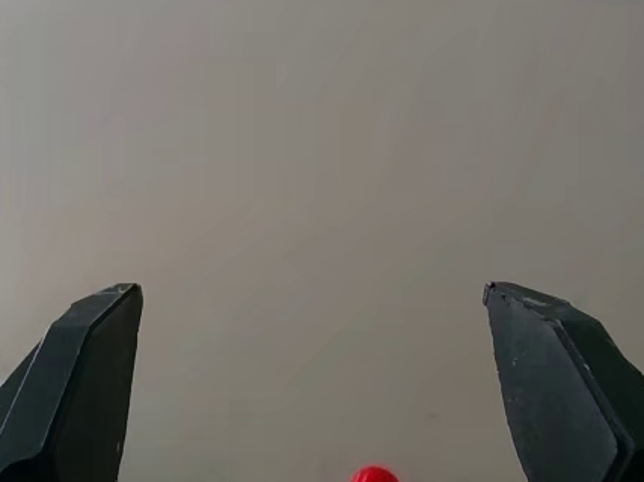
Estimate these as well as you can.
Prompt: Depth reading at the spot at pixel <225, 112>? Answer in m. Just the number.
Response: 0.353

Prompt: Which sits further from the lens, the spot at pixel <338, 342> or the spot at pixel <181, 151>?
Response: spot at pixel <181, 151>

Prompt: What's the range from the camera to the spot at pixel <628, 32>? Answer in m. Just the number.
Response: 0.343

Prompt: How far back from the lens is the spot at pixel <184, 461>? Answer in m. Just the number.
Response: 0.204

Prompt: What's the z-distance of the spot at pixel <459, 381> from the camera? Answer in m. Just the number.
Response: 0.211

